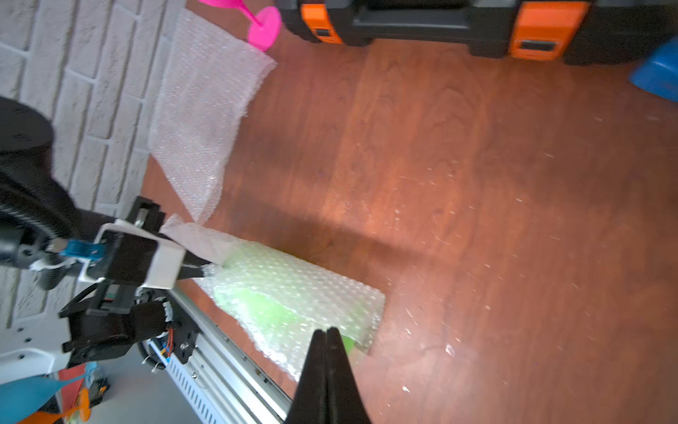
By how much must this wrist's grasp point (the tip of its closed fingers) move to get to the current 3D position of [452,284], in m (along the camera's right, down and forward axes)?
(0.124, 0.020, 0.143)

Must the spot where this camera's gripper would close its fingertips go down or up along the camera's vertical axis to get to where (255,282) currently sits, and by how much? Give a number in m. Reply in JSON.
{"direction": "down", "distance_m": 0.025}

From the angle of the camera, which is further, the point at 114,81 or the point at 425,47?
the point at 114,81

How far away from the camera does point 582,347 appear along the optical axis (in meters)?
0.190

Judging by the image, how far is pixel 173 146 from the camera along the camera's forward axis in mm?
505

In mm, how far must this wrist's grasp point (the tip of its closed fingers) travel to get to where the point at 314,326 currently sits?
143

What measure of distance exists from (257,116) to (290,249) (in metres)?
0.212

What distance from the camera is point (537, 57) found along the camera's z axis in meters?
0.205

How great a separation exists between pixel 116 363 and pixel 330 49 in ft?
2.614

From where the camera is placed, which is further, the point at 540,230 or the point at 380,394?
the point at 380,394

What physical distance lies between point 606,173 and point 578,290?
0.091 m

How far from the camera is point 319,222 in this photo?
0.319 metres

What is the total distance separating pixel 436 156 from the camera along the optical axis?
254 mm

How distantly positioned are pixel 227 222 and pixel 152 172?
29.6cm

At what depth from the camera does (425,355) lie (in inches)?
9.68

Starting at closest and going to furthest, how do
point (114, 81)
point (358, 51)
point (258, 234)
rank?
point (358, 51) < point (258, 234) < point (114, 81)

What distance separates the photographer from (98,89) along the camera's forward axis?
1.708ft

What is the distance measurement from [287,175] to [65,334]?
15.75 inches

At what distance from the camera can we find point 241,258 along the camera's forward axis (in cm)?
28.8

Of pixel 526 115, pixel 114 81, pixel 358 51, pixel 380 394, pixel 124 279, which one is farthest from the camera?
pixel 114 81

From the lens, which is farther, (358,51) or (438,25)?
(358,51)

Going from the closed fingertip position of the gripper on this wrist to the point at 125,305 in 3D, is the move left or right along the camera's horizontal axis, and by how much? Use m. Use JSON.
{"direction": "left", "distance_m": 0.182}

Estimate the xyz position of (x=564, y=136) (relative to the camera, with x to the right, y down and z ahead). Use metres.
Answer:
(0.204, -0.058, 0.204)

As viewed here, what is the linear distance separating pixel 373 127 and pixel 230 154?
25.9 cm

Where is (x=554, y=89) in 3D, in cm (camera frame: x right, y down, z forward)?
(20.1, -9.9, 20.9)

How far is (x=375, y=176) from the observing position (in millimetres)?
286

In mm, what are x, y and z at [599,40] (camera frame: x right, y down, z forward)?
(196, -113, 171)
